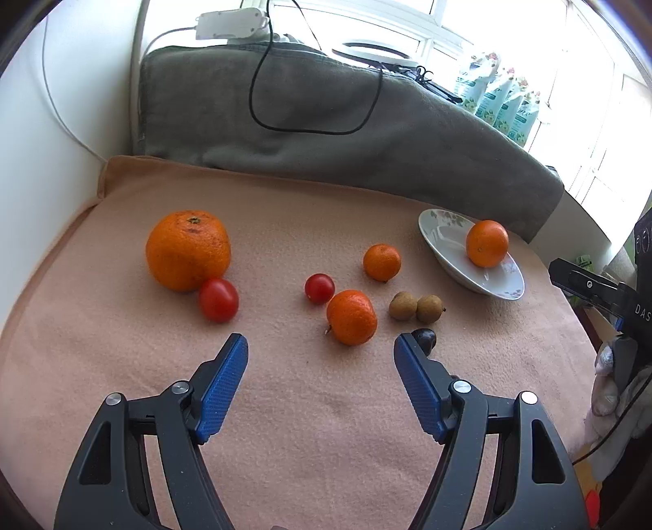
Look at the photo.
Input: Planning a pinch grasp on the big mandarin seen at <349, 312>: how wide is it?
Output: 3.3 centimeters
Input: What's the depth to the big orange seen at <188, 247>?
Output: 16.1 centimeters
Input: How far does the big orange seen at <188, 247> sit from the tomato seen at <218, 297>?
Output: 4.2 centimeters
